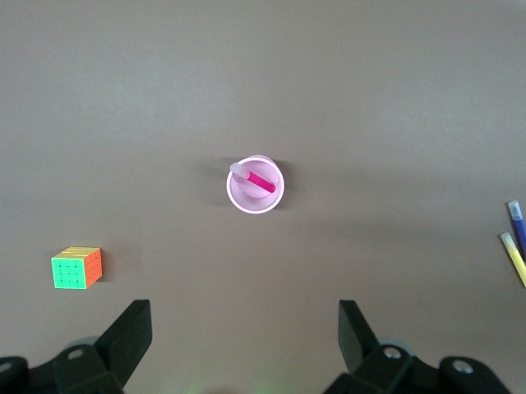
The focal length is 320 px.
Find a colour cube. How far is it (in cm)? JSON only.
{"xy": [77, 267], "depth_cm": 57.2}
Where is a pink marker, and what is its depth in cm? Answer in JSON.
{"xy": [236, 167], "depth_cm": 48.9}
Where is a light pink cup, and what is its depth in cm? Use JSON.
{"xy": [247, 196], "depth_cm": 59.2}
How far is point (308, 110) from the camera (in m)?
0.567
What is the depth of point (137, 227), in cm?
61.8
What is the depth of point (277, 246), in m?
0.621
